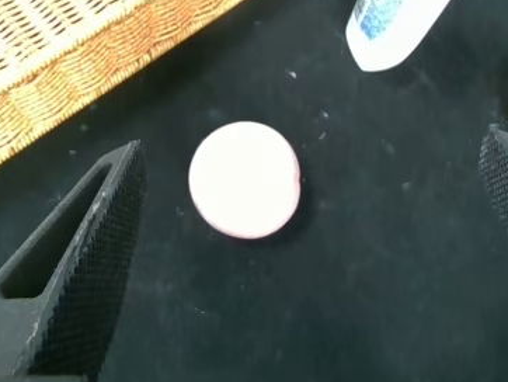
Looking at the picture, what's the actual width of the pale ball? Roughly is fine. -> 65 mm
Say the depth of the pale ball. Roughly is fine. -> 259 mm
